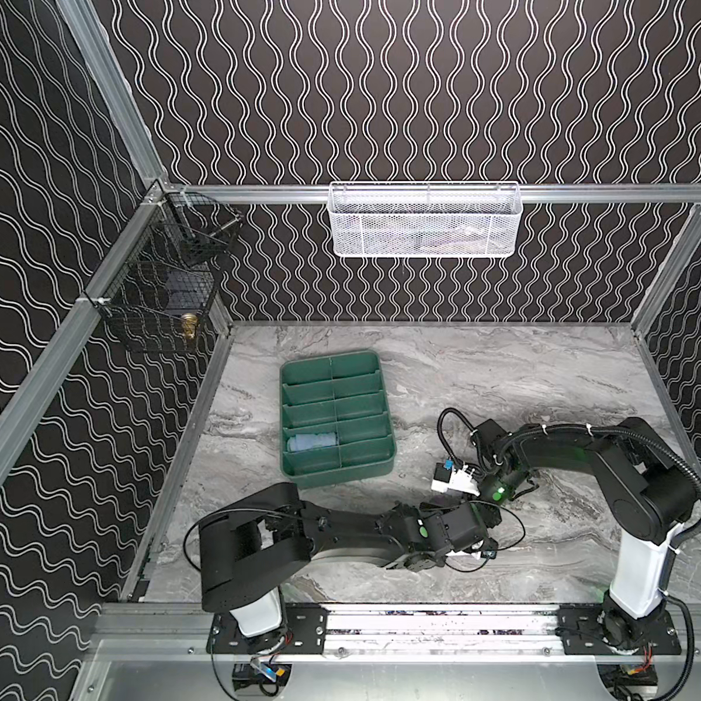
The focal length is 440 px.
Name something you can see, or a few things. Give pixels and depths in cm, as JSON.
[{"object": "green compartment tray", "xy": [343, 394], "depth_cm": 102.4}, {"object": "blue orange striped sock", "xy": [307, 440], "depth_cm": 94.7}, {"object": "black wire basket", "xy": [163, 287], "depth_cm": 93.9}, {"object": "aluminium front rail", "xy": [385, 635], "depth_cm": 76.7}, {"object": "small brass object", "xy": [188, 320], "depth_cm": 83.1}, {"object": "white wire basket", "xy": [434, 220], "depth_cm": 104.0}]
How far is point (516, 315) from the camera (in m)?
1.25
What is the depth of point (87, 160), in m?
0.75
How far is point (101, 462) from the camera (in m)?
0.78
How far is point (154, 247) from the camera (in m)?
0.95
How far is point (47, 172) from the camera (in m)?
0.65
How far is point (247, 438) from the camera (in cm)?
100.0
